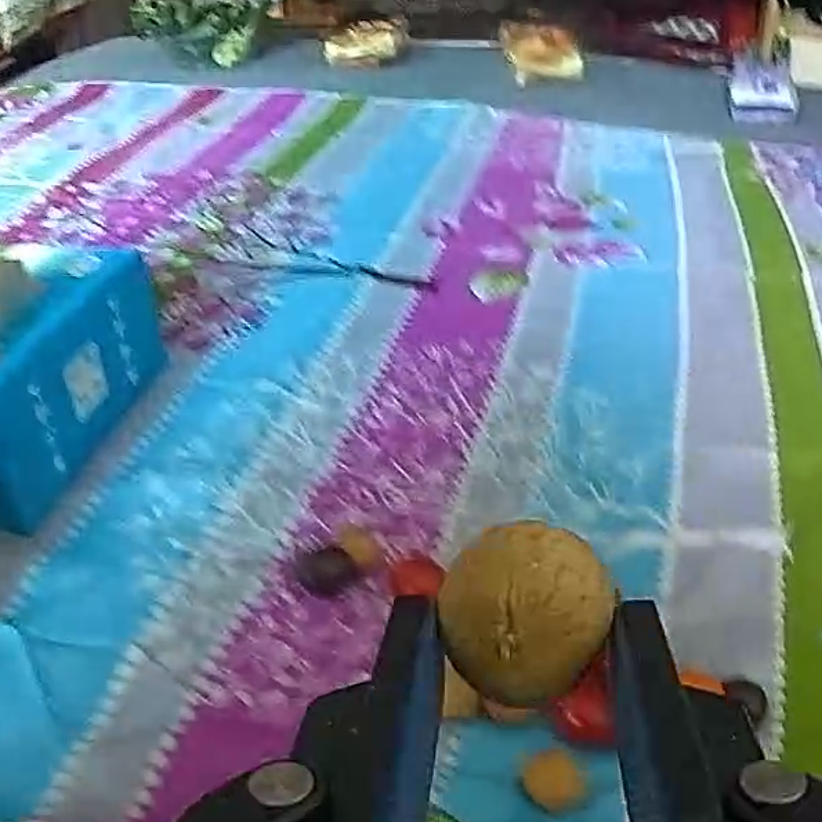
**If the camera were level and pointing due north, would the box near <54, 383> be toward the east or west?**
West.

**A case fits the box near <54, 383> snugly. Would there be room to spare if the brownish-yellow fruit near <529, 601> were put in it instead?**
Yes.

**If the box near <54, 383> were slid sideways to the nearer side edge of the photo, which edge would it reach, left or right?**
Left.

